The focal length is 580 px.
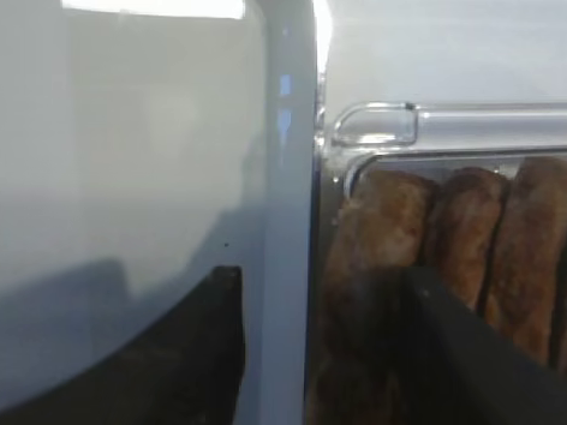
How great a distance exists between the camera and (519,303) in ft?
0.428

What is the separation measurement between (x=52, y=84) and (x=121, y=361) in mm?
105

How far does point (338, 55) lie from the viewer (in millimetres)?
179

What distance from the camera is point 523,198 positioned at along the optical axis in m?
0.139

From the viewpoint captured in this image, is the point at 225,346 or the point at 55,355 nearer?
the point at 225,346

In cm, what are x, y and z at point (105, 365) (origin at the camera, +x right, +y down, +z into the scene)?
(-2.4, 2.0, 8.2)

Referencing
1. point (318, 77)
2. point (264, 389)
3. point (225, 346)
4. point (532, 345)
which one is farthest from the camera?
point (264, 389)

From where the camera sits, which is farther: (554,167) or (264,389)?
(264,389)

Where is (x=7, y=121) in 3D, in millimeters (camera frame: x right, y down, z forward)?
(-73, -24, 161)

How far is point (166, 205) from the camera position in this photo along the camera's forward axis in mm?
173

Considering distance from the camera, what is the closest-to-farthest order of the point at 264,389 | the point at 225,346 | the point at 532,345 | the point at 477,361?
the point at 477,361 → the point at 225,346 → the point at 532,345 → the point at 264,389

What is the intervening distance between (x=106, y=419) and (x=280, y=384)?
13.0cm

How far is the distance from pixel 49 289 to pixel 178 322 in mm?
90

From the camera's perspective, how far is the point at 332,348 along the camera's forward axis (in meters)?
0.116

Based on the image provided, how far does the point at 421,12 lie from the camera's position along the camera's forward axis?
183 mm

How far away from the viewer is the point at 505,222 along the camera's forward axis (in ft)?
0.445

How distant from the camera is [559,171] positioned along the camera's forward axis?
0.479 ft

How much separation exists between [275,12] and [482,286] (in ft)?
0.319

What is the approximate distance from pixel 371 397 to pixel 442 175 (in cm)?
5.7

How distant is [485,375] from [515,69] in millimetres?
146

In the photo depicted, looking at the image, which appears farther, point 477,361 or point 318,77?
point 318,77

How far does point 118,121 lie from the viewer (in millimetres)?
167

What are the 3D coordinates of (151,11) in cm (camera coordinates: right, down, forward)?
(-3.6, -5.6, 16.4)
